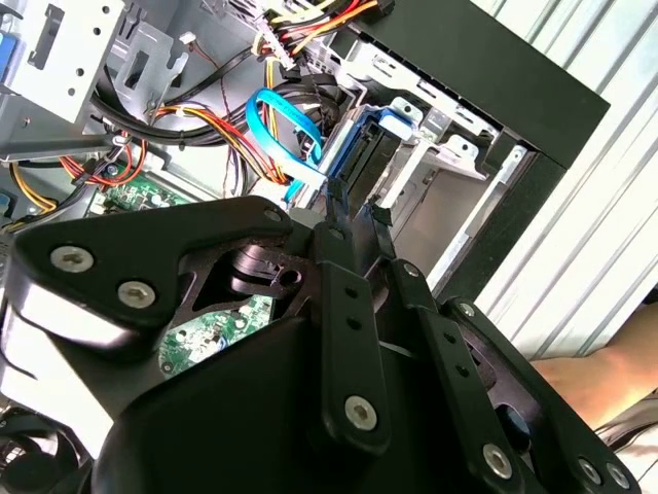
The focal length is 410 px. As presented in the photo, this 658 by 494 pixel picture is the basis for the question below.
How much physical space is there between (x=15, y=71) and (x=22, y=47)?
11 millimetres

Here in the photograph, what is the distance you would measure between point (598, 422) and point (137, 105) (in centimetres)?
50.3

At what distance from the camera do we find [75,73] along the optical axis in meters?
0.19

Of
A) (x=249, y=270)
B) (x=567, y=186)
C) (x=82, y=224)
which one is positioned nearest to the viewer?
(x=82, y=224)

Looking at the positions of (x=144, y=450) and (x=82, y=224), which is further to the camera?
(x=82, y=224)

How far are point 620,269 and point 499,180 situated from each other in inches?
11.82

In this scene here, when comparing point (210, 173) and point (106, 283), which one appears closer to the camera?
point (106, 283)

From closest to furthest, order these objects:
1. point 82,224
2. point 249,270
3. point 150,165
1. point 82,224
2. point 249,270
3. point 150,165

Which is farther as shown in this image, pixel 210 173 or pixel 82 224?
pixel 210 173

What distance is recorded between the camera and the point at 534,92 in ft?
0.63

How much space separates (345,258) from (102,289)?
61 millimetres

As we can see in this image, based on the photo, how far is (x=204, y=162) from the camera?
1.186 ft

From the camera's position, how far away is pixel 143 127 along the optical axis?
278 millimetres

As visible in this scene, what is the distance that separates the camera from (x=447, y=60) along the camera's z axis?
0.19 m

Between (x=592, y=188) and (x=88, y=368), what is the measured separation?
1.465 ft

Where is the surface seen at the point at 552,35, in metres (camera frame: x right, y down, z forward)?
(0.197, -0.183, 0.352)

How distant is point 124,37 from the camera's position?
0.30m

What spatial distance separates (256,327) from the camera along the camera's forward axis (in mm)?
395

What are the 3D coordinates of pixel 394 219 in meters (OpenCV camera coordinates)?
(0.063, -0.024, 0.387)

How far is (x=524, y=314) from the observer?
0.42 metres

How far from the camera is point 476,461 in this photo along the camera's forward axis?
0.06 meters

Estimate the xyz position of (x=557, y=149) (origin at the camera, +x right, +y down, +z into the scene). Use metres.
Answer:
(0.114, -0.047, 0.200)

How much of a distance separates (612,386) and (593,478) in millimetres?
424
